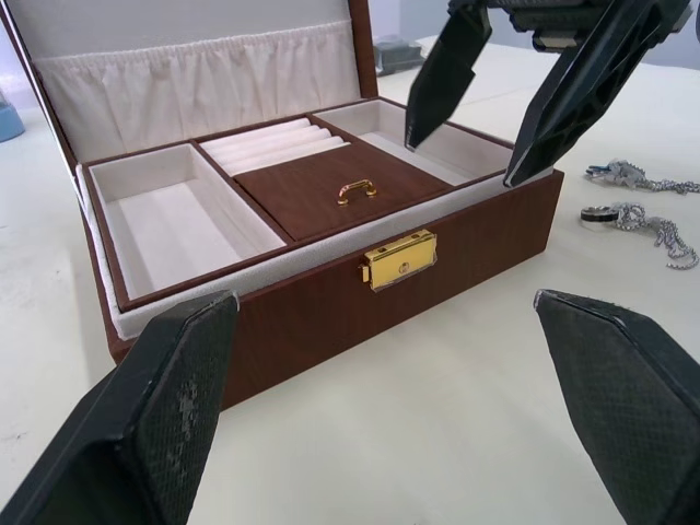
Which is closer to the camera if you compare the point at [616, 423] and the point at [486, 282]? Answer: The point at [616, 423]
Checking: how far is the point at [470, 198] from my camera right now? Answer: Around 19.8 centimeters
Which has the larger depth value, the point at [348, 304] or the point at [580, 369]? Answer: The point at [348, 304]
How far apart, point to point, are the point at [470, 198] and the point at [580, 369]? Answer: Around 12.6 centimeters
How far into the scene is the point at [210, 232], counting from the camera? Answer: Around 22.0 centimeters
